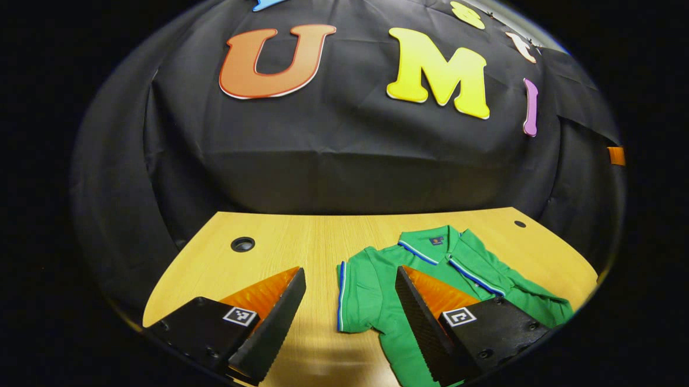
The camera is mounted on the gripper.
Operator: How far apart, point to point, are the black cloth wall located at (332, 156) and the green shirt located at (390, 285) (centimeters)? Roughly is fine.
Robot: about 32 centimetres
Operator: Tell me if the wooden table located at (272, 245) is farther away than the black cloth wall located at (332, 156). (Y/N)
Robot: N
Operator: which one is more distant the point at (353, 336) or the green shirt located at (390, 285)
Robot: the green shirt located at (390, 285)
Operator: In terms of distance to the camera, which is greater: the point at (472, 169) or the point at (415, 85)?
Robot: the point at (472, 169)
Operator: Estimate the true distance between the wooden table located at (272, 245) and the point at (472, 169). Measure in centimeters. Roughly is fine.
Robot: about 58 centimetres
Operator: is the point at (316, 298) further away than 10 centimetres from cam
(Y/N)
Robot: Y
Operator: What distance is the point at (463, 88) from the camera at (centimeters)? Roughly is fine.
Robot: about 36 centimetres
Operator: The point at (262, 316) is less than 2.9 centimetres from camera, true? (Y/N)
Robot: N
